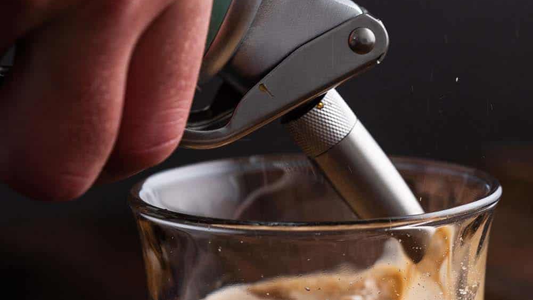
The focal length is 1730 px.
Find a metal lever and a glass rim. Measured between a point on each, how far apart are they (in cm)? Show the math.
Metal lever: at (295, 82), depth ≈ 39.7 cm
Glass rim: at (312, 226), depth ≈ 39.1 cm
Gap in the image plane ≈ 3.4 cm
Depth gap = 39.7 - 39.1 = 0.6 cm
Straight-line distance = √(gap in the image plane² + depth gap²) = √(3.4² + 0.6²) = 3.5 cm
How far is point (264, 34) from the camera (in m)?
0.39
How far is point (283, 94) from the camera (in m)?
0.40
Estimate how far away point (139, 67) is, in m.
0.36
